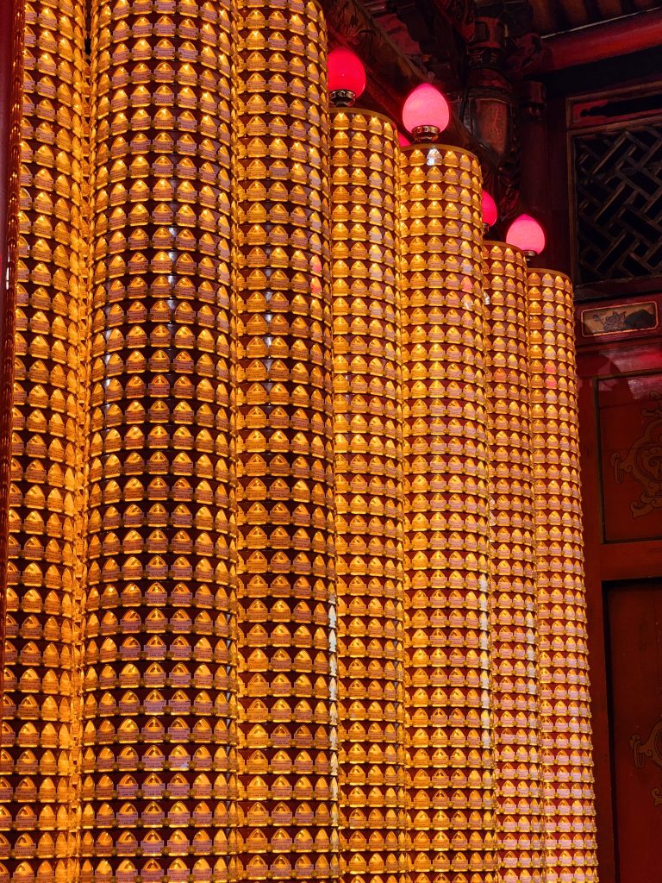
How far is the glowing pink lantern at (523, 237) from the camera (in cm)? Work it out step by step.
Edges: (509, 225), (545, 247)
Actual size ≈ 18.6 cm
Size in the image = √((545 - 509)² + (247 - 225)²) = 42 px
Focal length ≈ 1400 px
Depth = focal length × actual size / size in the image = 1400 × 18.6 / 42 = 620.0 cm
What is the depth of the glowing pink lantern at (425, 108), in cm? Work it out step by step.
Edges: (425, 83), (425, 130)
Actual size ≈ 17.4 cm
Size in the image = 130 - 83 = 47 px
Depth = focal length × actual size / size in the image = 1400 × 17.4 / 47 = 518.3 cm
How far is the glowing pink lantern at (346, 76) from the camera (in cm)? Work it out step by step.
Edges: (345, 48), (345, 105)
Actual size ≈ 19.8 cm
Size in the image = 105 - 48 = 57 px
Depth = focal length × actual size / size in the image = 1400 × 19.8 / 57 = 486.3 cm
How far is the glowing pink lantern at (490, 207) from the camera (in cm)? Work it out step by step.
Edges: (484, 190), (487, 229)
Actual size ≈ 17.2 cm
Size in the image = √((487 - 484)² + (229 - 190)²) = 39 px
Depth = focal length × actual size / size in the image = 1400 × 17.2 / 39 = 617.4 cm
